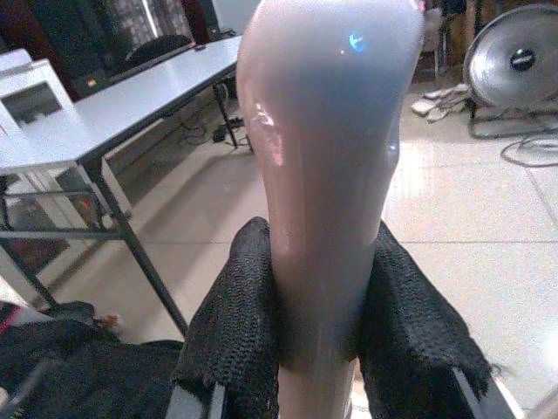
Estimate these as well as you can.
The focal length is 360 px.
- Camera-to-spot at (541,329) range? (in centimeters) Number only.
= 83.9
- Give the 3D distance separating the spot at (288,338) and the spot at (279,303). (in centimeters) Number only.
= 0.8
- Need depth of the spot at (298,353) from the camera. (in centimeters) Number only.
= 7.4
